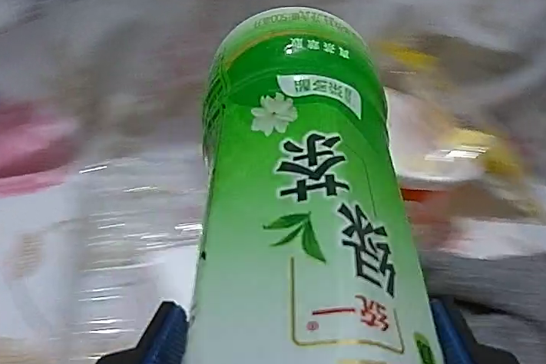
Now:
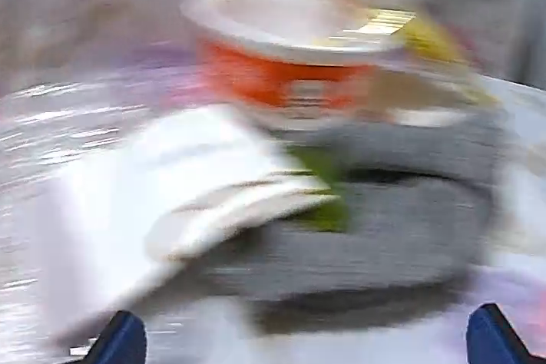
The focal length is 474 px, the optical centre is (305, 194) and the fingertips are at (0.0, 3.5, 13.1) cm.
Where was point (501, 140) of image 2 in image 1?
out of view
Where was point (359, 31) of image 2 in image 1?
[447, 156]
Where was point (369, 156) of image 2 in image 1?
[459, 290]
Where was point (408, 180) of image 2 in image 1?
[491, 316]
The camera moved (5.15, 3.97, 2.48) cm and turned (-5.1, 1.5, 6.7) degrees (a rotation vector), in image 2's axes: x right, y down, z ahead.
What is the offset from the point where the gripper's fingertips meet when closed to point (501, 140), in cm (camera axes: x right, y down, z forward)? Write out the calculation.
In image 1: out of view, so can't triangulate
Estimated depth: about 22.7 cm
Right of the camera: about 10.1 cm
Down from the camera: about -2.8 cm
Offset = (right, down, depth) - fingertips = (10.1, -2.8, 22.7) - (0.0, 3.5, 13.1) = (10.1, -6.3, 9.6) cm
Is that point where the fingertips would close? no
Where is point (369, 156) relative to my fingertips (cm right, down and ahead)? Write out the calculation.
In image 1: (459, 290)
Lens distortion: too large to triangulate
Estimated depth: about 23.8 cm
Right of the camera = (x - centre x) * depth / focal length = (369 - 305) * 23.8 / 474 = 3.2 cm
Down from the camera = (y - centre y) * depth / focal length = (156 - 194) * 23.8 / 474 = -1.9 cm
Offset = (right, down, depth) - fingertips = (3.2, -1.9, 23.8) - (0.0, 3.5, 13.1) = (3.2, -5.4, 10.7) cm
Is that point where the fingertips would close? no
